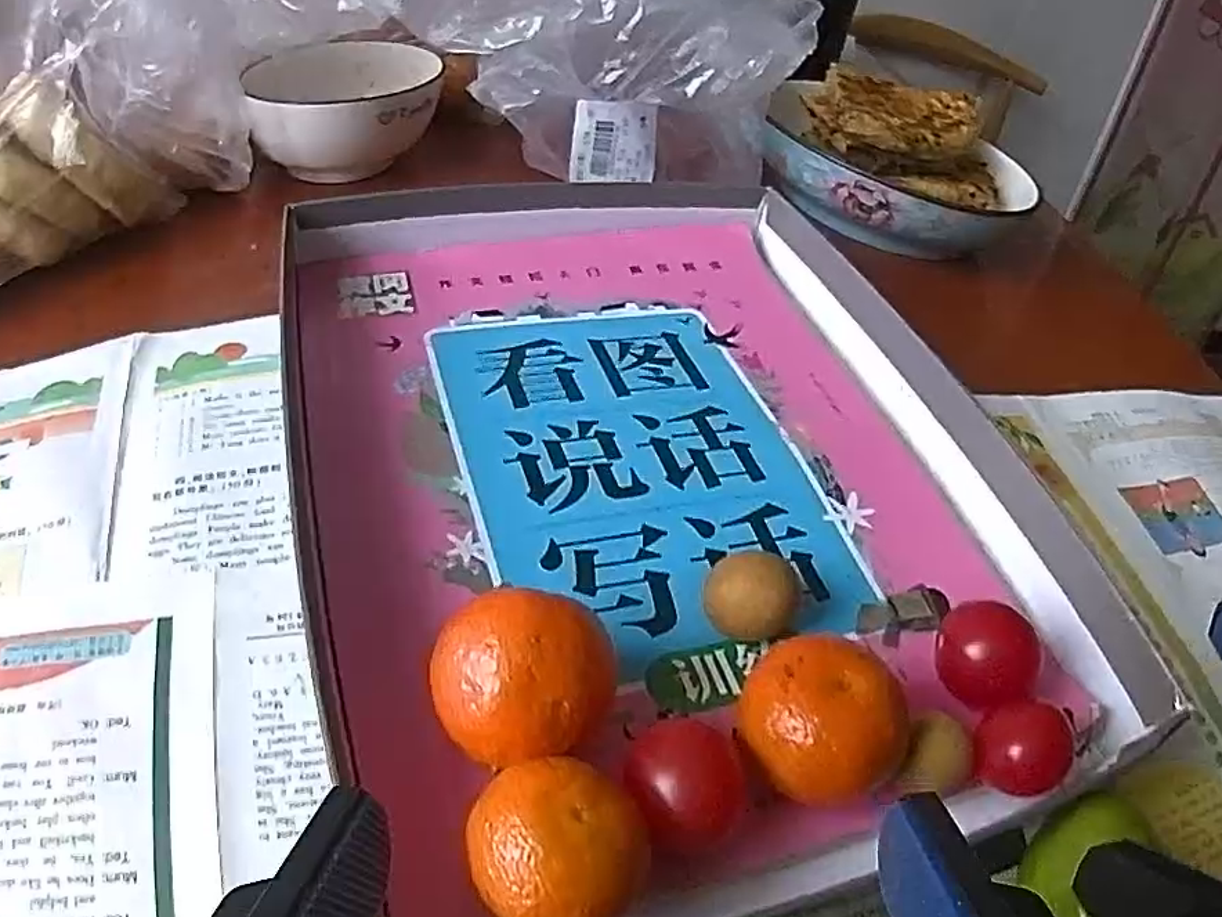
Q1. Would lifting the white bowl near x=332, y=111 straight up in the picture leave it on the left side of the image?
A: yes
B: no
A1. A

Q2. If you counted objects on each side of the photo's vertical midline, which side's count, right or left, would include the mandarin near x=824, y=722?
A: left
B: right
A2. B

